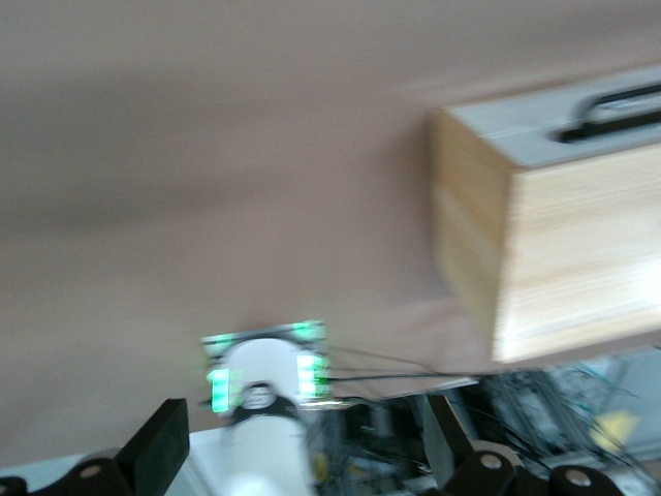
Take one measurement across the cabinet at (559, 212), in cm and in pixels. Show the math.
True size ≈ 31.6 cm
Endpoints: (535, 91), (586, 346)
Size in pixels = sqrt((586 - 535)^2 + (346 - 91)^2) = 260 px
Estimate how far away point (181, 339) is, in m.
0.664
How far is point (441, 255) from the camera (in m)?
0.605
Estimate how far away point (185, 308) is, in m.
0.628
